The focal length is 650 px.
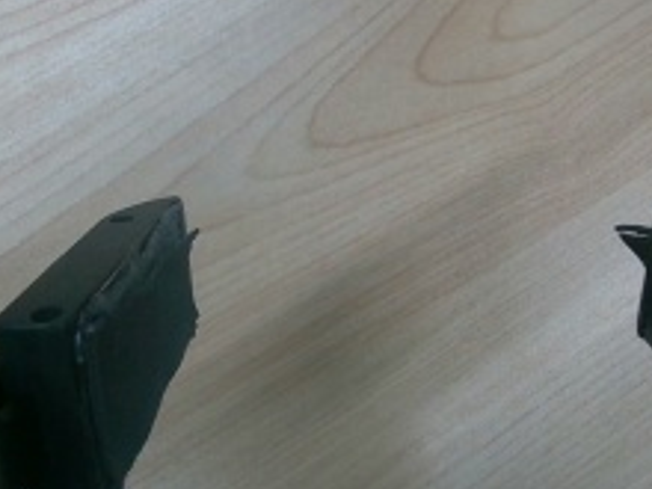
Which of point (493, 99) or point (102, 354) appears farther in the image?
point (493, 99)

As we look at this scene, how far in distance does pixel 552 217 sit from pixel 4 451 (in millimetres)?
121

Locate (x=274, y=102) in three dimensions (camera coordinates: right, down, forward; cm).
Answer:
(-1.1, -3.2, 14.6)

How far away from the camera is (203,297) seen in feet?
0.46

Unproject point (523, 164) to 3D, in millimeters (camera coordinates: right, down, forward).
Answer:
(47, -19, 148)

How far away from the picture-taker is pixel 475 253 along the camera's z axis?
14.6 cm

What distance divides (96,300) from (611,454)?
121 millimetres

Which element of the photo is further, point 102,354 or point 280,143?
point 280,143

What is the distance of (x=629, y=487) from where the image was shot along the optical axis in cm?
14.3

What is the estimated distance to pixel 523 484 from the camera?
0.14 metres

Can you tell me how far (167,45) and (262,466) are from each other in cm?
9.4

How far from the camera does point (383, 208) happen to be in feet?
0.48

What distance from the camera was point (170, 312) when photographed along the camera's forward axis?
9.8cm

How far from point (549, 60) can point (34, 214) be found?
0.400 feet

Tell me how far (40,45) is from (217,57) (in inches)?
1.49

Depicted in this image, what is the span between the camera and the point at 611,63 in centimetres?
15.2

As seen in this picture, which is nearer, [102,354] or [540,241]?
[102,354]

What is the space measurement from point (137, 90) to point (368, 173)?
5.4 cm

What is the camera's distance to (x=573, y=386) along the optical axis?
0.14 meters

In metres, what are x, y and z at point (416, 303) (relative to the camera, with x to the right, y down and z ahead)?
(0.021, 0.013, 0.144)

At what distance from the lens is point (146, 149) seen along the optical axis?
0.470ft
